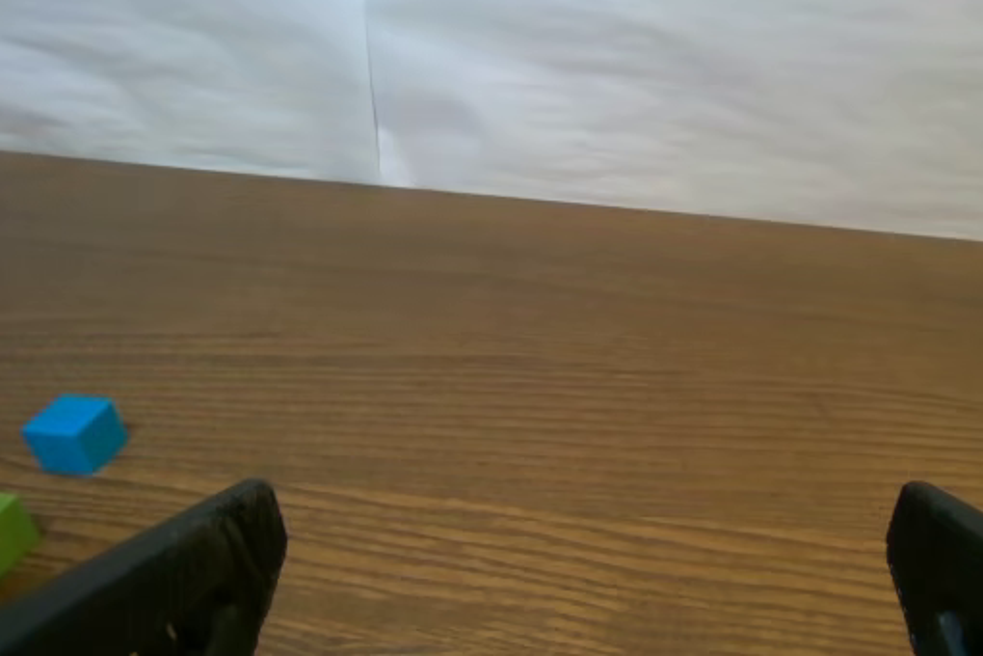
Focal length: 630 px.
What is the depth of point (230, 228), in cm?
53.5
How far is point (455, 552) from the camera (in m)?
0.288
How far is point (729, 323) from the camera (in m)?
0.466
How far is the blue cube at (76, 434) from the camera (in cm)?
30.7
